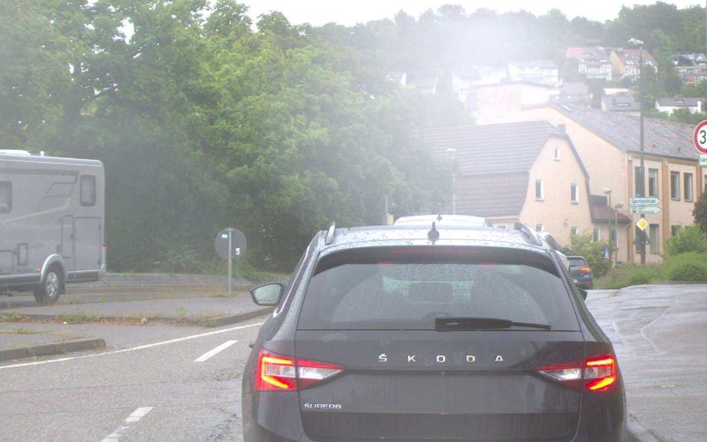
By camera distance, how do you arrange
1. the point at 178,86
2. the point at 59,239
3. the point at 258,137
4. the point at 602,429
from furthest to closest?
1. the point at 258,137
2. the point at 178,86
3. the point at 59,239
4. the point at 602,429

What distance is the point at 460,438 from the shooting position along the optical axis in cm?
670

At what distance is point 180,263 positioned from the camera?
4376 centimetres

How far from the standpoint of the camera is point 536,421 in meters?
6.69

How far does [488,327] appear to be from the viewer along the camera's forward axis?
6763 mm

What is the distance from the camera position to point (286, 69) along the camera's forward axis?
5694cm

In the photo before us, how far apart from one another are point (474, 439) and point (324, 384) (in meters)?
0.64

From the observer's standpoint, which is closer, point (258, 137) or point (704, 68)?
point (704, 68)

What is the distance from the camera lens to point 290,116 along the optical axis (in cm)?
4792

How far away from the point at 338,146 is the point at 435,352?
49.6 m

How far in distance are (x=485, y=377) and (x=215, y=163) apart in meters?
39.2

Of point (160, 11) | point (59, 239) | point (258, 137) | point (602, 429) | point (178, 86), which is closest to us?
point (602, 429)

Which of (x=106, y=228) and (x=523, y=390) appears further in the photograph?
(x=106, y=228)

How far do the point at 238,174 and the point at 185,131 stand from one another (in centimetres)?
194

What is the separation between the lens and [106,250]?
30978 mm

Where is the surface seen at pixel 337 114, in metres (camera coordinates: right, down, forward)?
(-0.51, -3.45, 54.92)

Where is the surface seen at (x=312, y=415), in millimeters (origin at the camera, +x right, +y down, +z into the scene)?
(-167, 779, 6762)

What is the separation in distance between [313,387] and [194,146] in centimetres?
3879

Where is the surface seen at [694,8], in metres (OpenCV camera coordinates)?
(5.96, -3.70, 29.40)

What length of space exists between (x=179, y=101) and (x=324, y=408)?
3699 centimetres

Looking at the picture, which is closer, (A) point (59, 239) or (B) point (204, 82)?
(A) point (59, 239)

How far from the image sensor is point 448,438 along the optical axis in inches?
265

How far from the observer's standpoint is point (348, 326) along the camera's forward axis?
675 centimetres
